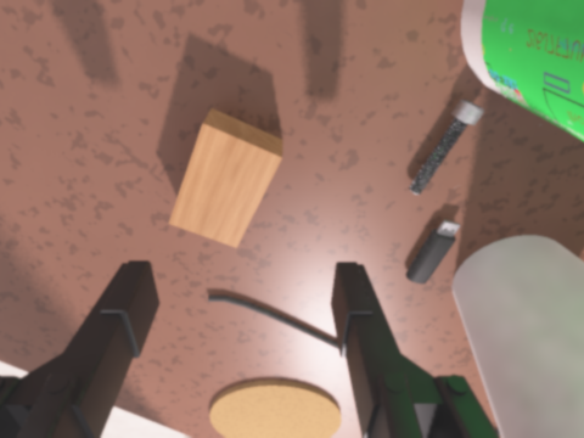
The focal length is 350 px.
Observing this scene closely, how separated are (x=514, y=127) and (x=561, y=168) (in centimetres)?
3.2

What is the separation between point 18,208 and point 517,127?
22.0 centimetres

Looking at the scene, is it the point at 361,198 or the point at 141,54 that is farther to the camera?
the point at 361,198

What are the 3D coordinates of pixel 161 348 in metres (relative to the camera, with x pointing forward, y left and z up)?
(0.221, 0.085, -0.084)

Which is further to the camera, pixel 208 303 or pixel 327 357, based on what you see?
pixel 327 357

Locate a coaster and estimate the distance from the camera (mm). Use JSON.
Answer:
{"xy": [275, 411], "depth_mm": 260}

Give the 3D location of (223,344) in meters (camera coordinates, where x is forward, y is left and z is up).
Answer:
(0.219, 0.044, -0.080)

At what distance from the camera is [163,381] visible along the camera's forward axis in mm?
243

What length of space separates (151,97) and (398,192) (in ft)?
0.359

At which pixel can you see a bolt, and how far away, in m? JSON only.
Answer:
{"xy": [445, 142], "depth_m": 0.135}

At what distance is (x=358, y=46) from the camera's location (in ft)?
0.398

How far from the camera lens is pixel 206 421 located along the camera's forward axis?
0.277 m

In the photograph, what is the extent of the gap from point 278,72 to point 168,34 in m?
0.040

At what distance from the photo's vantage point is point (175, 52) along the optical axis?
0.121 metres

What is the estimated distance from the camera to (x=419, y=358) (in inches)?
8.95

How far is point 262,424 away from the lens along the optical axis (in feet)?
0.888

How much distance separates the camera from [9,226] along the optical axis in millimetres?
164

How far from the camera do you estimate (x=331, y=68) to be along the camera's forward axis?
0.125m

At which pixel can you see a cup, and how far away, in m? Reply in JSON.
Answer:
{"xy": [562, 344], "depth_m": 0.121}

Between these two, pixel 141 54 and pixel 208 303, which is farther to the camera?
pixel 208 303

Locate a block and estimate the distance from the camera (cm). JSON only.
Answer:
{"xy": [225, 178], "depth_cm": 13.1}

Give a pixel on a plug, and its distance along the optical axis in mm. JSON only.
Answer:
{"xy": [432, 252], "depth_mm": 165}
